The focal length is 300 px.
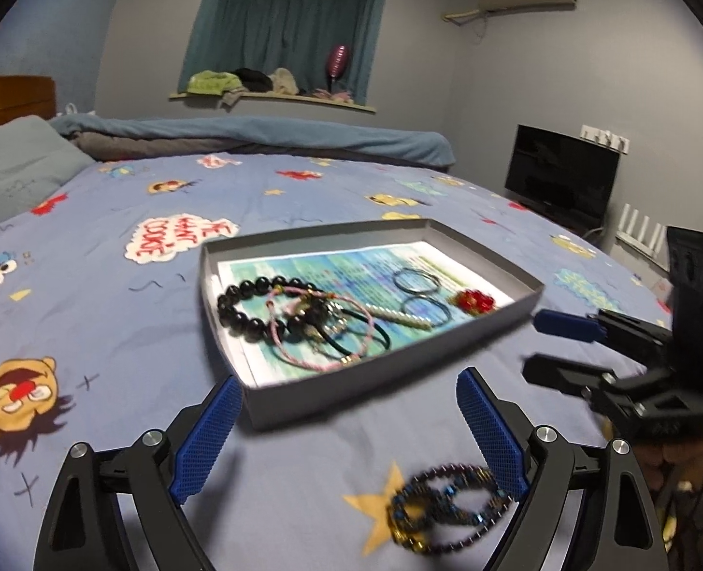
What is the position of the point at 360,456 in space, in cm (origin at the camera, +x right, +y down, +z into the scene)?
(0.5, 8.6, 13.2)

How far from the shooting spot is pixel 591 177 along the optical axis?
105.8 centimetres

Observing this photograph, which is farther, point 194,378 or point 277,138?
point 277,138

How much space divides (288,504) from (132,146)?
1.186m

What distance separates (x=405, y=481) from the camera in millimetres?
122

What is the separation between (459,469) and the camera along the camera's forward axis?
12.8 cm

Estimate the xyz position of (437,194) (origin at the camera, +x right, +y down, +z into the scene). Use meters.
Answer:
(0.230, -0.244, 0.751)

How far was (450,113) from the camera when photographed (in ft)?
7.265

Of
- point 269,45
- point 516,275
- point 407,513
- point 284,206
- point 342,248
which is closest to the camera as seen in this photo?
point 407,513

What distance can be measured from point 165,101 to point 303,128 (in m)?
1.414

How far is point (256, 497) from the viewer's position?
105mm

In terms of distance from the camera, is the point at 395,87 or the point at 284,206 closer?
the point at 284,206

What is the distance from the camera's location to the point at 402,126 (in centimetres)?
227.2

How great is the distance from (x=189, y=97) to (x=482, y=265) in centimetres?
225.4

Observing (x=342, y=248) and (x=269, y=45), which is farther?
(x=269, y=45)

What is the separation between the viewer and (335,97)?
7.021ft

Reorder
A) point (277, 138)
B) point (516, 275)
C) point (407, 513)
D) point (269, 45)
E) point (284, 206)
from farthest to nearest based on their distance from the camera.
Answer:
point (269, 45)
point (277, 138)
point (284, 206)
point (516, 275)
point (407, 513)

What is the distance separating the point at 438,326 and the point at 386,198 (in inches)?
17.28

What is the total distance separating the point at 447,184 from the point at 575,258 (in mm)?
552

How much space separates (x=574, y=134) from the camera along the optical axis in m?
1.216

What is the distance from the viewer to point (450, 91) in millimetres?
2145

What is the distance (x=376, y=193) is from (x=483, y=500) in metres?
0.619

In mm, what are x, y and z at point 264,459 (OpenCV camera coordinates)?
(-43, 85, 124)
